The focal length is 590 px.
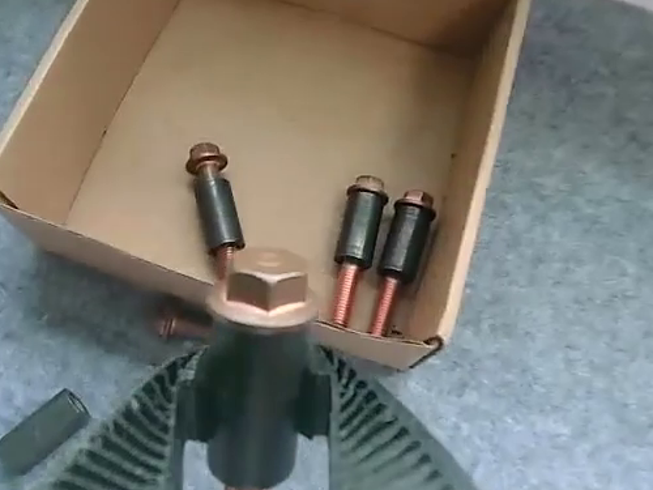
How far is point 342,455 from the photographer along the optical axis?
91mm

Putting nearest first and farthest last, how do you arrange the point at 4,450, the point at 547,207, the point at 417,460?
the point at 417,460
the point at 4,450
the point at 547,207

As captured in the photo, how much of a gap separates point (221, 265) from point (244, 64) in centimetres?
11.9

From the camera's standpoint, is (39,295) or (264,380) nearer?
(264,380)

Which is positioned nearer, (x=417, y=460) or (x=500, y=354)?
(x=417, y=460)

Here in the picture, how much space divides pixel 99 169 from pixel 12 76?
92 millimetres

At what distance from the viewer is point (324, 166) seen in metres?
0.307

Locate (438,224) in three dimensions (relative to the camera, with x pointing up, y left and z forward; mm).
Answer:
(10, -54, 291)

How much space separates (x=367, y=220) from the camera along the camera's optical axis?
11.00 inches

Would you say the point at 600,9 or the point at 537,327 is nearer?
the point at 537,327

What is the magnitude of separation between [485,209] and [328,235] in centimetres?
8.2

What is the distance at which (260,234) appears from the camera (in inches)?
11.54

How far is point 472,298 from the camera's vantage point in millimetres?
287

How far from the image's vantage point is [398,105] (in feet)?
1.054

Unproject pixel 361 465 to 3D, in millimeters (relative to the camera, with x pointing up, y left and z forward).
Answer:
(-33, -5, 89)

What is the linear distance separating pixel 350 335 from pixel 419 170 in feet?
0.391

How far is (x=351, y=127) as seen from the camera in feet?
1.035

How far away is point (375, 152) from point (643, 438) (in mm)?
181

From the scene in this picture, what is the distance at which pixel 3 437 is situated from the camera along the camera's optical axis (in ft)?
0.797

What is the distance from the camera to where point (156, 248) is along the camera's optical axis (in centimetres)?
28.9

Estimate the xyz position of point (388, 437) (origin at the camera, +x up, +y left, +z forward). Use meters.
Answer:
(-0.030, -0.010, 0.095)

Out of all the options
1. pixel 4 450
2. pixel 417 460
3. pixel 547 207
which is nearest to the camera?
pixel 417 460

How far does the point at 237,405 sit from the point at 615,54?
0.329 meters
